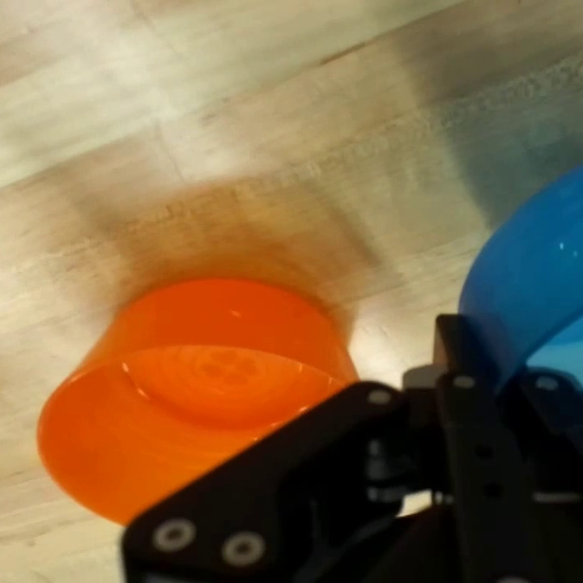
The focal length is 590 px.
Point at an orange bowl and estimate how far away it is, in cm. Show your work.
Location: (253, 341)
Opposite edges: (45, 466), (307, 302)
Size in pixels = √((307 - 45)² + (466 - 302)²) = 309 px
Actual size ≈ 10.8 cm
Depth = focal length × actual size / size in pixels = 590 × 10.8 / 309 = 20.6 cm
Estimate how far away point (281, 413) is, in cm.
26.6
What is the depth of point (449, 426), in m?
0.103
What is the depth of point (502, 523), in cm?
7.9
